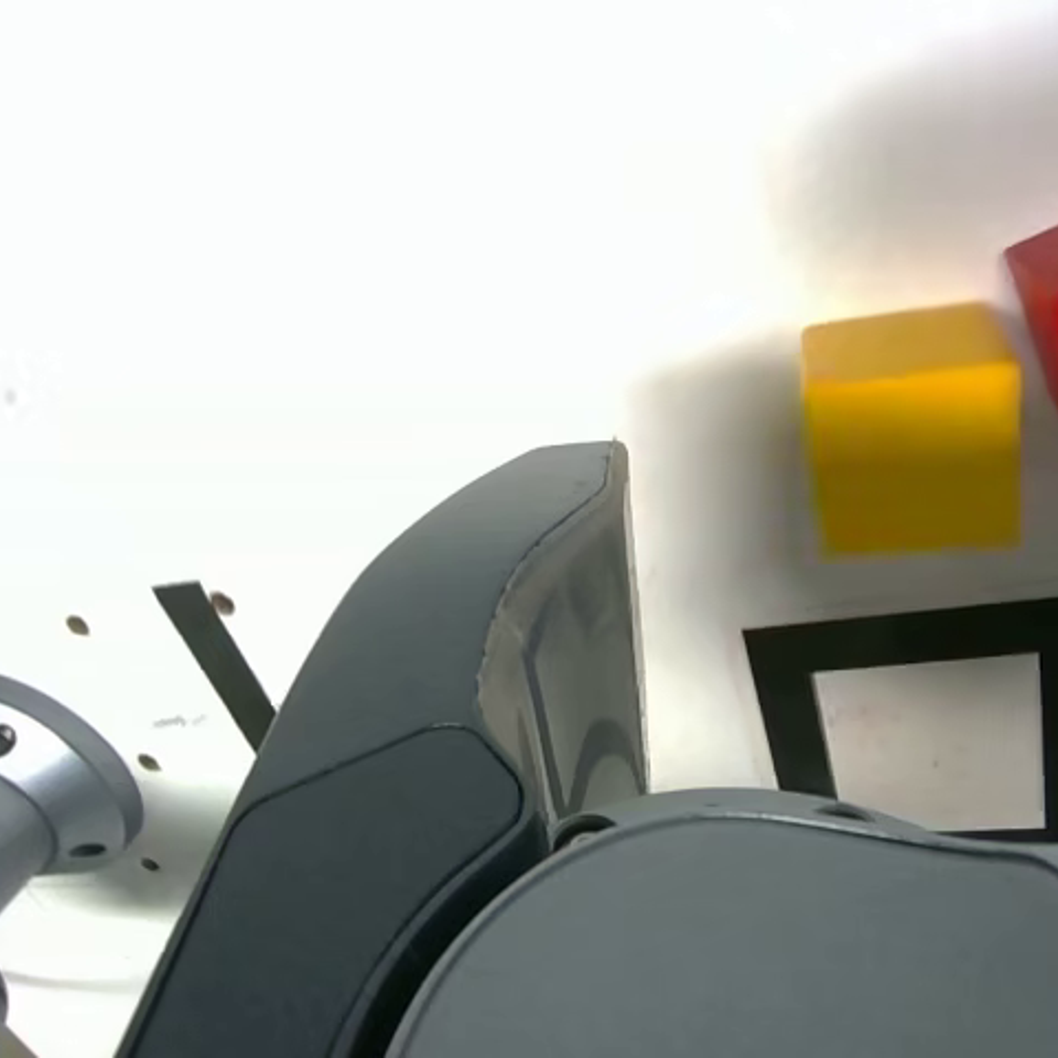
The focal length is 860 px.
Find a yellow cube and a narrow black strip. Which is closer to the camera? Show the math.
Yellow cube: at (911, 391), depth ≈ 16.8 cm
Narrow black strip: at (186, 605), depth ≈ 28.8 cm
Compare the depths: 16.8 < 28.8
Closer to the camera: yellow cube
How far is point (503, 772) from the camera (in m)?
0.071
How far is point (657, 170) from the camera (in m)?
0.190
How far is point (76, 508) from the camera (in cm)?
27.4
